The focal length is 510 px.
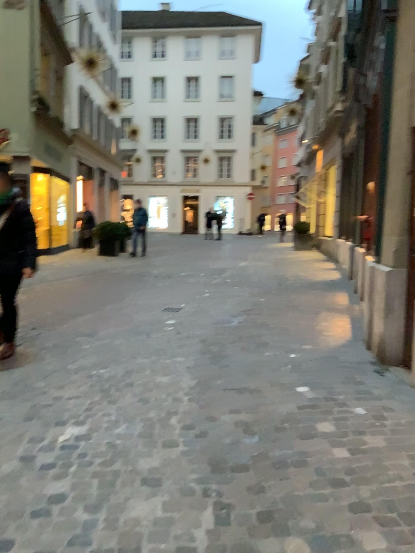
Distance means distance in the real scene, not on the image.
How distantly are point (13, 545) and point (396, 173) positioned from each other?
3.46 metres

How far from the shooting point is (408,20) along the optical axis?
3691 millimetres

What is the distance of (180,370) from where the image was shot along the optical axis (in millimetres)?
4054

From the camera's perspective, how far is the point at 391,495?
2209 mm

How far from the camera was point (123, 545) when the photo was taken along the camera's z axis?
1940 mm

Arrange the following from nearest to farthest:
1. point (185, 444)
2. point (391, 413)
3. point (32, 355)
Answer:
point (185, 444), point (391, 413), point (32, 355)

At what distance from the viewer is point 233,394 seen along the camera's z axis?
138 inches

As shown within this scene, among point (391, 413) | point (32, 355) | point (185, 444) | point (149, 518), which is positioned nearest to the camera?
point (149, 518)

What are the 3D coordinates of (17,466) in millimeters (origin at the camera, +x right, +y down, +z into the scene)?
(-947, 947, 2577)

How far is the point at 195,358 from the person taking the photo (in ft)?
14.4

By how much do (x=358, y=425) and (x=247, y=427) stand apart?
62 centimetres

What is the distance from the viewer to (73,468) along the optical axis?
252cm

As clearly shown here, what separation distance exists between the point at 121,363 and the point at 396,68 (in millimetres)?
3205

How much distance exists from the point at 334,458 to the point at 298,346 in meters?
2.17

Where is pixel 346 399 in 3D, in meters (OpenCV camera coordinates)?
(0.90, 0.79, 3.32)

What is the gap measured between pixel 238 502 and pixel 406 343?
81.7 inches

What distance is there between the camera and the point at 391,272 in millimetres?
4037

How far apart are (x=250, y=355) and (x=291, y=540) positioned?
2.50m

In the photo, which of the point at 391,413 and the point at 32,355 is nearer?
the point at 391,413

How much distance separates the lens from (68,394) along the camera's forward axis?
11.6ft

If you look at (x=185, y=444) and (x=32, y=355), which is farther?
(x=32, y=355)

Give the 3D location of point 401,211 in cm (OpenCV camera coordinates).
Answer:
(148, -49, 387)
